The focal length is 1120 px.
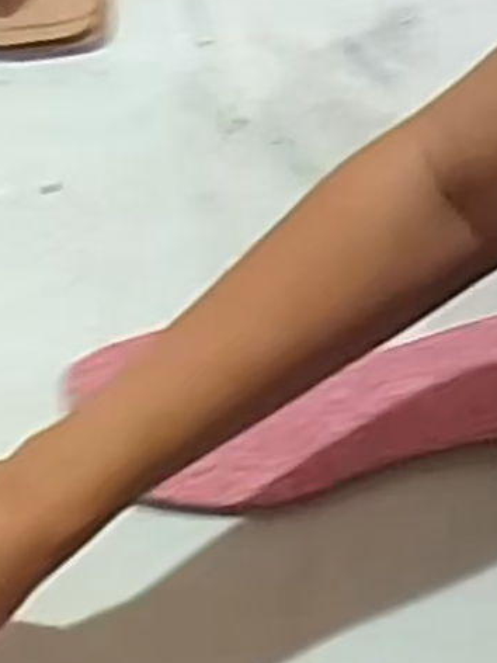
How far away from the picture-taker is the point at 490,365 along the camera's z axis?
1.799ft

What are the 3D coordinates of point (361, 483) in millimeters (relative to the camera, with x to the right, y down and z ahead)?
(53, 69, 544)

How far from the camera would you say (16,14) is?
25.37 inches

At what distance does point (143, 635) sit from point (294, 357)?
17.8 centimetres

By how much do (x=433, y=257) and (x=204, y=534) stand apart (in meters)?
0.198

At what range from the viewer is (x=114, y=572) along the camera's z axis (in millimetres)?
538

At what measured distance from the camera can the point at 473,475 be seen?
0.541 m

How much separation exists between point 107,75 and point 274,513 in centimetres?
26.1

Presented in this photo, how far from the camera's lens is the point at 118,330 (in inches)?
22.92

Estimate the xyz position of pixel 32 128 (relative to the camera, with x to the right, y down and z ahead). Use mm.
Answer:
(-120, -113, 616)

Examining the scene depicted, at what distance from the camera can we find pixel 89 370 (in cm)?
56.1

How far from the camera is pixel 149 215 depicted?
1.958 ft

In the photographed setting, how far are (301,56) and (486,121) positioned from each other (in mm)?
266

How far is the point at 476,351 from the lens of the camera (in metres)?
0.551

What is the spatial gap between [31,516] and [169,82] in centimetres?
29.3

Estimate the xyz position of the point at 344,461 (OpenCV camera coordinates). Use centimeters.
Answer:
(4.5, 5.9, 54.4)

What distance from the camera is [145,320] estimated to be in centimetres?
57.9

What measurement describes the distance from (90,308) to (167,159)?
0.303ft
